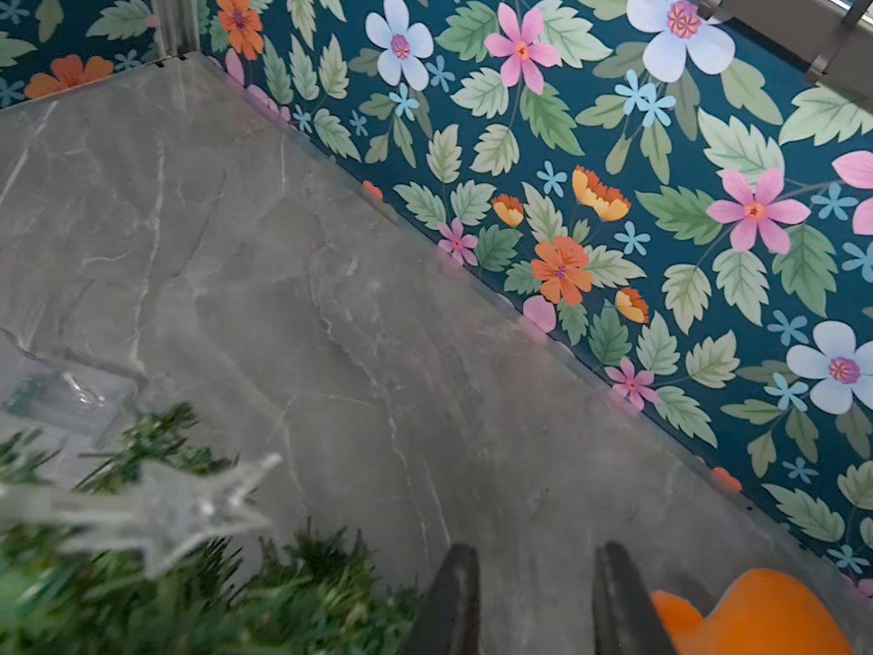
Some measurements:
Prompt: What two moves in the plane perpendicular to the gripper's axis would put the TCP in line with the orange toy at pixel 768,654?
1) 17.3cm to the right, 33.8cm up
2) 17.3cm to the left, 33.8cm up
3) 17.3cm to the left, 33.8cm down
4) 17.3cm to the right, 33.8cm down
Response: 4)

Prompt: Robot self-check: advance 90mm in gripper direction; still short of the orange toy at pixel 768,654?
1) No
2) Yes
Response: 2)

